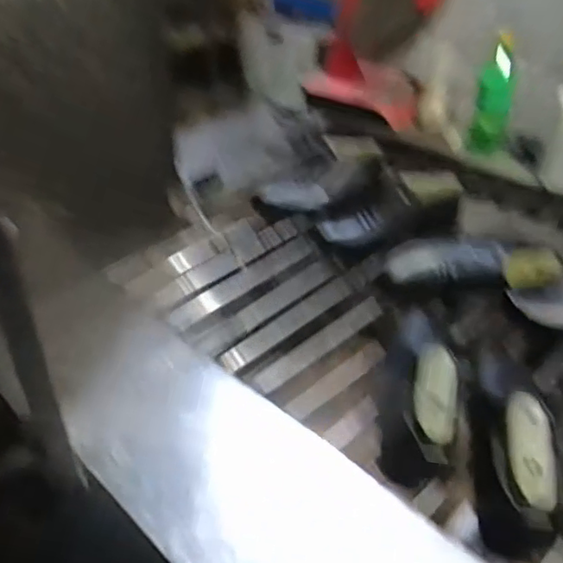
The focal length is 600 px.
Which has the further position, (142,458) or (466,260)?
(466,260)

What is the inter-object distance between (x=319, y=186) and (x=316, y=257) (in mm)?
198

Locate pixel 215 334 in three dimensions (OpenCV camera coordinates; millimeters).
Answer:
(-103, 83, 939)

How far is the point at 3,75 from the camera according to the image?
74.3 centimetres

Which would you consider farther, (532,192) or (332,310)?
(532,192)

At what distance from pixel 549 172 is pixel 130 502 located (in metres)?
1.182

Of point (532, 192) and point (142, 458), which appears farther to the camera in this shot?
point (532, 192)

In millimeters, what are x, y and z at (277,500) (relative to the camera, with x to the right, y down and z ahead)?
(-4, 241, 661)

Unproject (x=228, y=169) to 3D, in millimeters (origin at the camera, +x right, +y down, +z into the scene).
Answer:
(-142, -300, 1607)

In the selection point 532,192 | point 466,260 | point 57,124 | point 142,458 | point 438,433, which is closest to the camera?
point 438,433

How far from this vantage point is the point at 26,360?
509 mm

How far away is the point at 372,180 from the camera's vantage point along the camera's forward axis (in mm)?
1183

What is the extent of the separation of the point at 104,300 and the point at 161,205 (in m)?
0.195

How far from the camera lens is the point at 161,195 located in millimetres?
1060

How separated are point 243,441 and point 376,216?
0.537 m

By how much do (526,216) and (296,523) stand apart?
92.2 centimetres

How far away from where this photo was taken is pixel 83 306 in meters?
1.014

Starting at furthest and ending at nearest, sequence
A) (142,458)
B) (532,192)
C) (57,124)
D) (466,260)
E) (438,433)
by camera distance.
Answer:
(532,192), (466,260), (57,124), (142,458), (438,433)

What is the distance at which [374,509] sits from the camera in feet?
2.083

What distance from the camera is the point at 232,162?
1.654m

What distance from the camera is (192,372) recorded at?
0.826 m

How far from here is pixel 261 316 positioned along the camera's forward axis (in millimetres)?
983

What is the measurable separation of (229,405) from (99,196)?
41.2 cm
